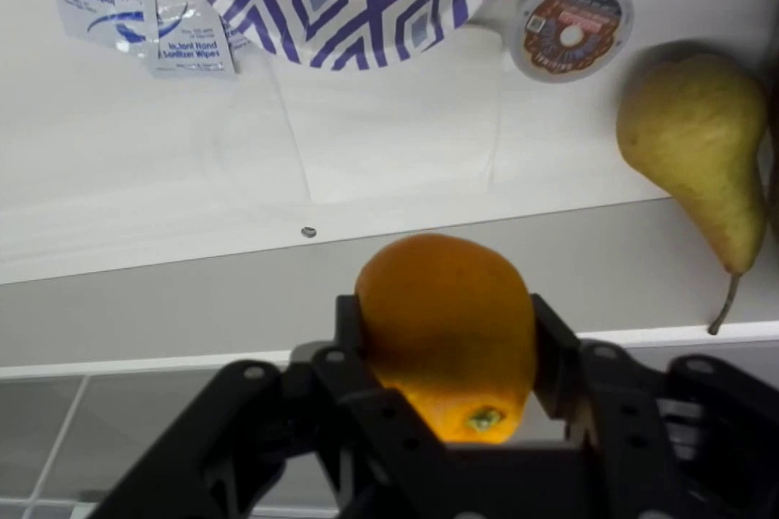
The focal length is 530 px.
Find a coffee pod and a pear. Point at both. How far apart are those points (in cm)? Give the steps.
Coffee pod: at (571, 35), depth ~ 22.8 cm
Pear: at (694, 121), depth ~ 25.0 cm
Difference across the image ~ 7.4 cm
Depth difference = 25.0 - 22.8 = 2.2 cm
Straight-line distance = sqrt(difference across the image**2 + depth difference**2) = sqrt(7.4**2 + 2.2**2) = 7.7 cm
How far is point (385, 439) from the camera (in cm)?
8.9
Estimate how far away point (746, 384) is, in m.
0.110
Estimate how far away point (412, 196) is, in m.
0.384
